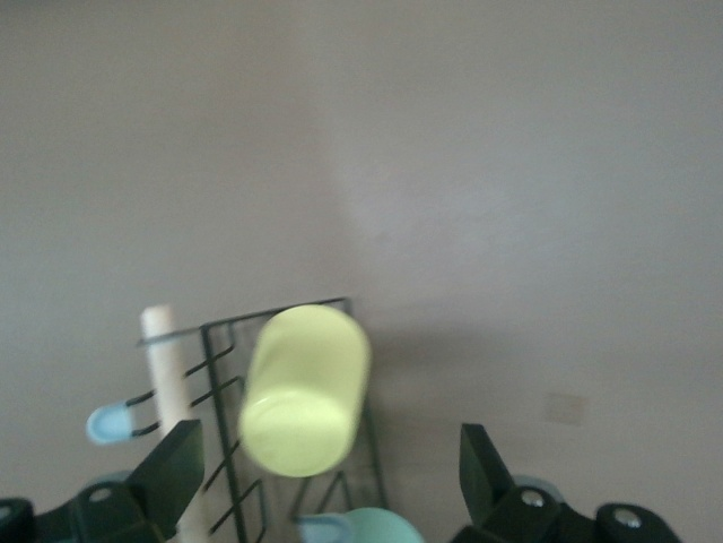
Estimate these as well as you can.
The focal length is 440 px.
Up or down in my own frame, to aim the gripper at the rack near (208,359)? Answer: down
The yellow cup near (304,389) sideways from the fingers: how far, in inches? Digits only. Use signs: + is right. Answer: -0.6
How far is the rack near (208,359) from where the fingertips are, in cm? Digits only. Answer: 24.5
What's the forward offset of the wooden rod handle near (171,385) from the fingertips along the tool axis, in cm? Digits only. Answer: 4.1
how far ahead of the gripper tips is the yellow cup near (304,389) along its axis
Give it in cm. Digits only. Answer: 2.6
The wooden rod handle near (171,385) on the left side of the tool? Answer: Yes.
